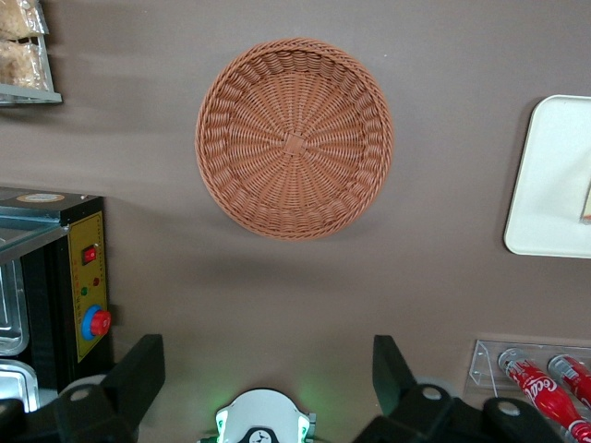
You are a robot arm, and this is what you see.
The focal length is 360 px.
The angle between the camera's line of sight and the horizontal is 75 degrees.
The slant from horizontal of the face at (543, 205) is 1 degree.
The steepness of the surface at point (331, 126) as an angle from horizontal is 2 degrees.
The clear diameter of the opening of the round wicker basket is 27.5 centimeters.
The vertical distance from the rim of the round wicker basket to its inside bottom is 4.6 centimeters.
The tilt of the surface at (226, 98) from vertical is 36 degrees.
